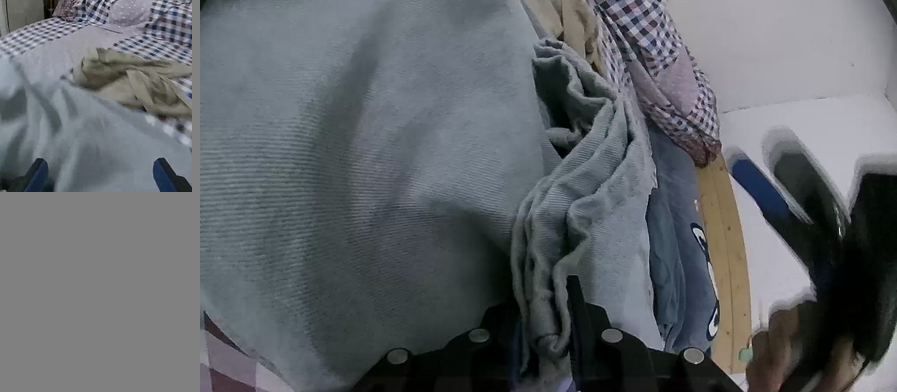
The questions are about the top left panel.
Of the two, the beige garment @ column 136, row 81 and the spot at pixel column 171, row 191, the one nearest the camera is the spot at pixel column 171, row 191.
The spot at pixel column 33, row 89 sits 32.1 centimetres from the camera.
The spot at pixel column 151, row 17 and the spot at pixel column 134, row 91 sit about 53.8 centimetres from each other.
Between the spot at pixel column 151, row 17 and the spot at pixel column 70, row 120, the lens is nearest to the spot at pixel column 70, row 120.
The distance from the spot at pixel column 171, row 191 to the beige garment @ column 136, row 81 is 34.6 centimetres.
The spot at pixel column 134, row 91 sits 39.1 centimetres from the camera.
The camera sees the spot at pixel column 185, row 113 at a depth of 35.7 centimetres.
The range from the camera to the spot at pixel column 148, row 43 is 70.3 centimetres.
